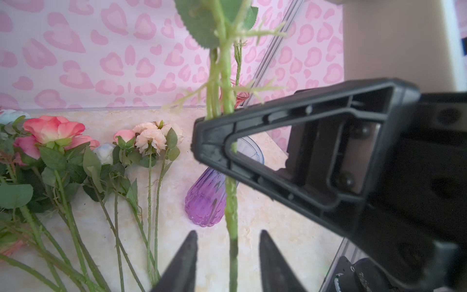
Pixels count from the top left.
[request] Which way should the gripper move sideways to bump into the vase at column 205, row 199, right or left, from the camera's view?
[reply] left
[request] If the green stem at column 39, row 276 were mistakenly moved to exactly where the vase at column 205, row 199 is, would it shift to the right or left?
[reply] right
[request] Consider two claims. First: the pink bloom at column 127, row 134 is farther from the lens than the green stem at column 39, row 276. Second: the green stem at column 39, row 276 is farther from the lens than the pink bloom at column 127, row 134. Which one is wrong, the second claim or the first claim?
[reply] the second claim
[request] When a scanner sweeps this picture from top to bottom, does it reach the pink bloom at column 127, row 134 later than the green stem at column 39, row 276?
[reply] no
